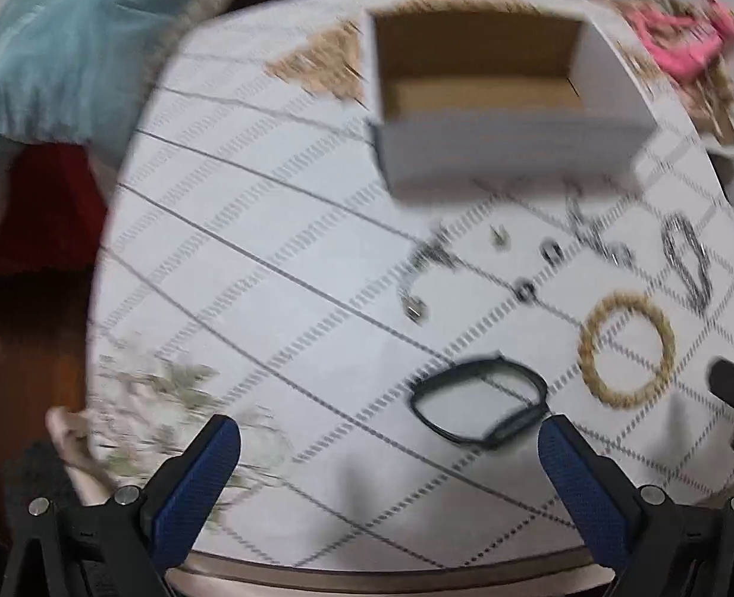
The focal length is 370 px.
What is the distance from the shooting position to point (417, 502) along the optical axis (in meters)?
0.187

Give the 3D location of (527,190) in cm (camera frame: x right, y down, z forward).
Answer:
(10.9, -7.5, 22.6)

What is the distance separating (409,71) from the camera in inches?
10.30

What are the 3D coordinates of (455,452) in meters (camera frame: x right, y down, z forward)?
(0.050, 0.088, 0.192)

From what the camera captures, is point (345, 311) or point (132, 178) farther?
point (132, 178)

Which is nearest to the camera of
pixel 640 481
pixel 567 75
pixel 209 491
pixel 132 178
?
pixel 209 491

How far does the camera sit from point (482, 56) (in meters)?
0.241

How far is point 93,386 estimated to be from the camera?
9.28 inches

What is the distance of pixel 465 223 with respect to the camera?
0.226m

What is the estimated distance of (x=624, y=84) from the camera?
0.556 feet

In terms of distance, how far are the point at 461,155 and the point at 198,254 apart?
0.640 feet

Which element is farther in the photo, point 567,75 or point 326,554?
point 567,75

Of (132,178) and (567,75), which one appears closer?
(567,75)

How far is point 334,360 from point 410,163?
13.0cm

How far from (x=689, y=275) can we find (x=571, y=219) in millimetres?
109

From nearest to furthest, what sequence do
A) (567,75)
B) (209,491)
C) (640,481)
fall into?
(209,491) → (640,481) → (567,75)

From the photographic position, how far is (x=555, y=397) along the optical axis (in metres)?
0.190

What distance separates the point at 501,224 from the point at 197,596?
345 millimetres

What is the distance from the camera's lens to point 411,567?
0.579 feet

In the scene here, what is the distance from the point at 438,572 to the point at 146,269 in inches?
11.89

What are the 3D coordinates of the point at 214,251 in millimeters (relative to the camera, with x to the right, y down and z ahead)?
(-111, -34, 247)

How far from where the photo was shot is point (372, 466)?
196 millimetres

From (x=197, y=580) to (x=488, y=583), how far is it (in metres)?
0.203
